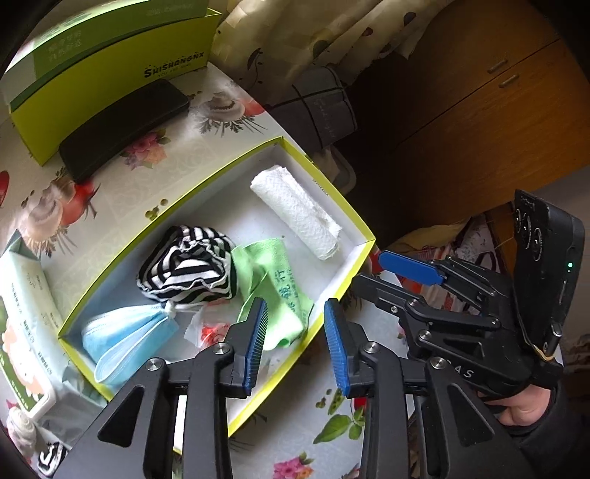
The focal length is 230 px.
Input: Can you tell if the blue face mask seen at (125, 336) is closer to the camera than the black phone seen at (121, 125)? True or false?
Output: true
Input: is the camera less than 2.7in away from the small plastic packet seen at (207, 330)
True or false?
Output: false
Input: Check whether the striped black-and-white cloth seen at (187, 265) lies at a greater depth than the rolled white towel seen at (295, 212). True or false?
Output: false
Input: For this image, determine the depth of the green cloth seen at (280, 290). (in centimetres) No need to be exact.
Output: Estimated at 18cm.
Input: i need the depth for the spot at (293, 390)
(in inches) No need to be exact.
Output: Roughly 8in from the viewpoint.
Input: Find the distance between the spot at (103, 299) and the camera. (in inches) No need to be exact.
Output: Approximately 5in.
